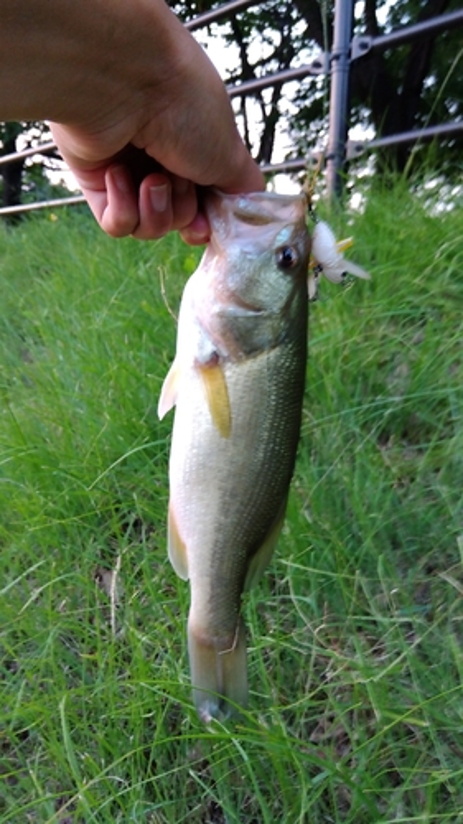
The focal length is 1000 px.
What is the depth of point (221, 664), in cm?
56.2
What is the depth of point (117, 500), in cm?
76.4
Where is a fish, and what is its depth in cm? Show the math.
Location: (233, 422)
Endpoints: (208, 719), (257, 195)
Span in the image = √((257 - 208)² + (719 - 195)²) = 526 px
Physical span ≈ 29.7 cm
Depth = focal length × physical span / span in the image = 1000 × 29.7 / 526 = 56.5 cm
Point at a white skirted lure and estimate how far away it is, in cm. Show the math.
Location: (330, 259)
Endpoints: (322, 221), (335, 282)
Span in the image = √((335 - 322)² + (282 - 221)²) = 62 px
Physical span ≈ 3.5 cm
Depth = focal length × physical span / span in the image = 1000 × 3.5 / 62 = 56.5 cm
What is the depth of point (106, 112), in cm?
55.3
